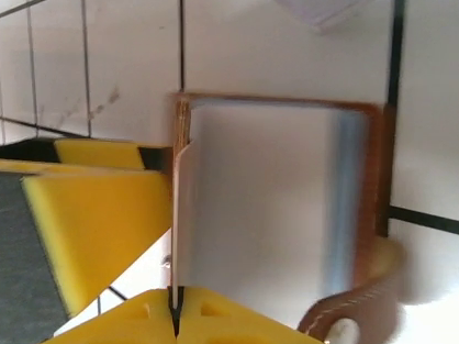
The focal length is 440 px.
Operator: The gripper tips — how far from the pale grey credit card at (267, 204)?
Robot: 8.4 centimetres
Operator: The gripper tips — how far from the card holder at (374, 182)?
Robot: 7.9 centimetres
